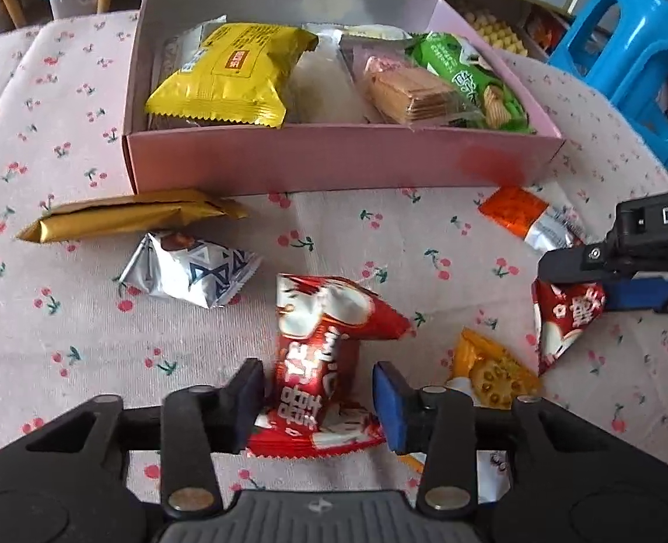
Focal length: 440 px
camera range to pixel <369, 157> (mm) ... 173
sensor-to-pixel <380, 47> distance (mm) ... 225
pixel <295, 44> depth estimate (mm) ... 168
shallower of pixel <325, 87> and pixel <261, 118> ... pixel <261, 118>
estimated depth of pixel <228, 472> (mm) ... 116
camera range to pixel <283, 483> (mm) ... 118
